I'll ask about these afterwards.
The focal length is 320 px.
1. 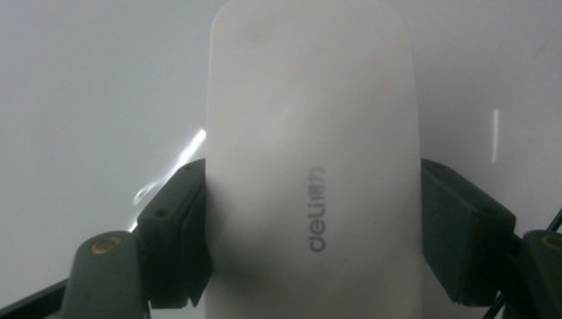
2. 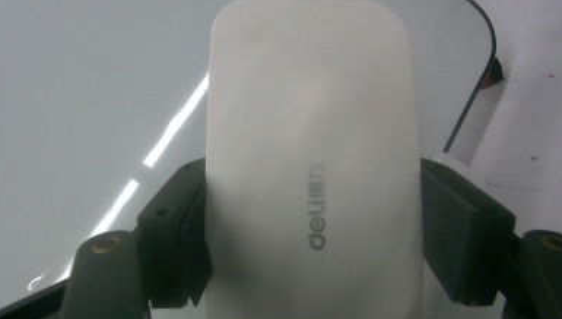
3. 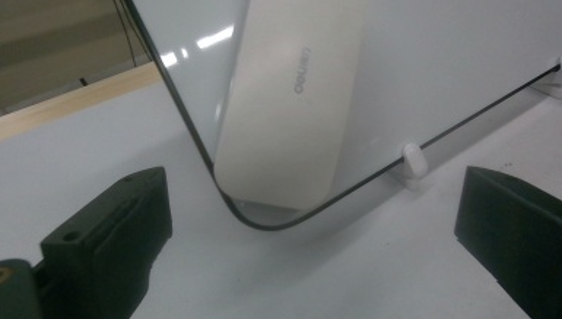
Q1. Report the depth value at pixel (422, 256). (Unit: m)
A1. 0.192 m

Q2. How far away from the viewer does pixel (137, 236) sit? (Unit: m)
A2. 0.074 m

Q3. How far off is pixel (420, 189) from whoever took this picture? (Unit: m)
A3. 0.224 m

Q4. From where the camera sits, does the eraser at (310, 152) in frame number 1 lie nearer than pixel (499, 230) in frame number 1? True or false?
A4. false

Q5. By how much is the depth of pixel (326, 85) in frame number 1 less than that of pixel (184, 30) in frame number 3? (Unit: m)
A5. 0.071 m

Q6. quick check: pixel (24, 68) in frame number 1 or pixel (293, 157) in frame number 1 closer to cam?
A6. pixel (293, 157) in frame number 1

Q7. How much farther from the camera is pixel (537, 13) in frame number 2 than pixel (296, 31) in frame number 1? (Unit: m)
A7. 0.138 m

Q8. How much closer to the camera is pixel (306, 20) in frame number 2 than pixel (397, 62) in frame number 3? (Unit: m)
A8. 0.111 m

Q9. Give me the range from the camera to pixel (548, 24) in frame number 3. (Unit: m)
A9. 0.254 m

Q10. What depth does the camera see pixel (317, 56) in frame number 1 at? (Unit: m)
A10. 0.093 m

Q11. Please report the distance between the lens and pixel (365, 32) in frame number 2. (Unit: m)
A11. 0.096 m

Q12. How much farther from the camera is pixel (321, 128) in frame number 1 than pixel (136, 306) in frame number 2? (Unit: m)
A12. 0.039 m

